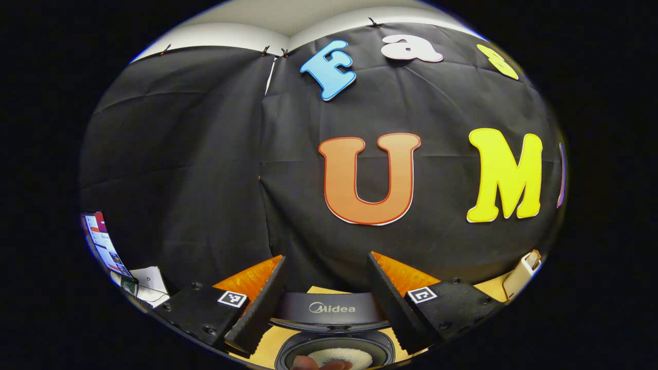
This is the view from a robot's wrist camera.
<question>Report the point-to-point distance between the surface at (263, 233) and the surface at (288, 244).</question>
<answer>~11.6 cm</answer>
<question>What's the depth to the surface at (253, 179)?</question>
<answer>~61.1 cm</answer>
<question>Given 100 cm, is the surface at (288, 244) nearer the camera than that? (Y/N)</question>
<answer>Y</answer>
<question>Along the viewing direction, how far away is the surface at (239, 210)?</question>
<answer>~56.8 cm</answer>
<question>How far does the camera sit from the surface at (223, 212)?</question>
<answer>~52.8 cm</answer>
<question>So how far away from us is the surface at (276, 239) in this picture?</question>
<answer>~63.8 cm</answer>
